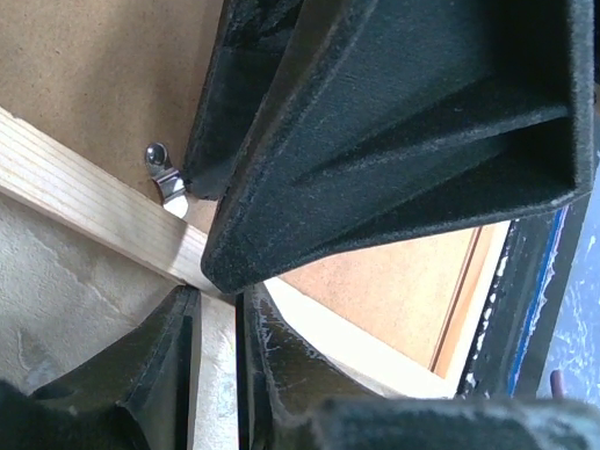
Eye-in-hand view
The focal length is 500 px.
Query: Estimate how far from the lens point [275, 314] is. Reply in plain English.
Result: I'd say 115 mm.
Query: What distance is there between point [599, 287] and point [275, 314]? Reply in plain English.
Result: 458 mm or so.
Query: Of point [548, 107] and point [62, 12], which lies nearer to the camera? Reply in plain English.
Result: Point [548, 107] is nearer.
Query: Can you estimate how far point [175, 71] is from point [62, 12]? Reply in plain English.
Result: About 33 mm.
Query: Distance from camera to point [397, 313] minus distance to point [296, 80]: what is it? Reply in plain English.
Result: 154 mm more distance.
Query: What's the camera depth reading for point [599, 287]? Reply in plain English.
Result: About 481 mm.
